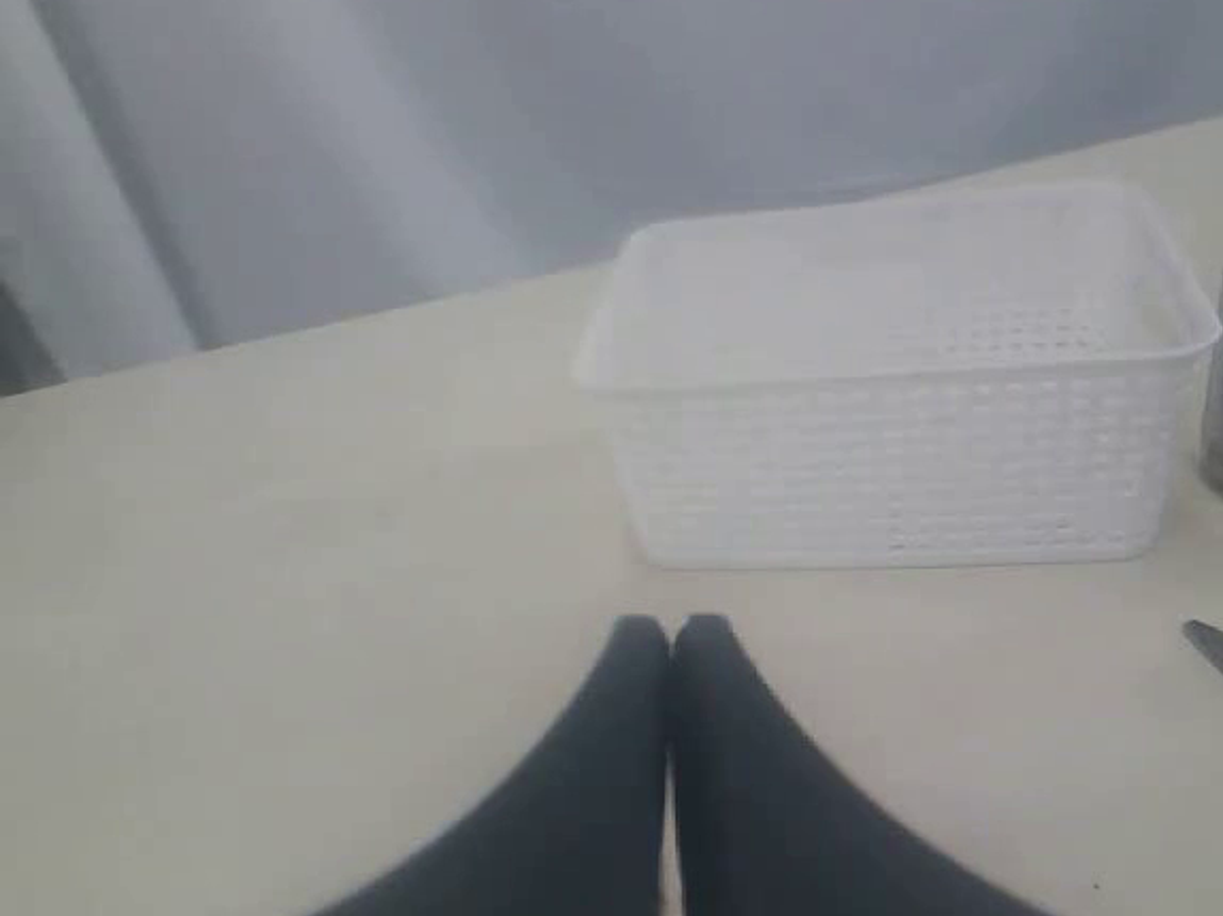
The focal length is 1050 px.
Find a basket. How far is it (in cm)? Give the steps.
Position in the image: (921, 378)
Edges: (594, 394), (1194, 365)
Size in the image = √((1194 − 594)² + (394 − 365)²) = 601 px
Actual size ≈ 19.1 cm
Distance = focal length × actual size ÷ size in the image = 1050 × 19.1 ÷ 601 = 33.4 cm
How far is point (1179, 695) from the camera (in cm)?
33.0
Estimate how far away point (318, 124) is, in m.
0.732
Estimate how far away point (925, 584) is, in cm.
38.8
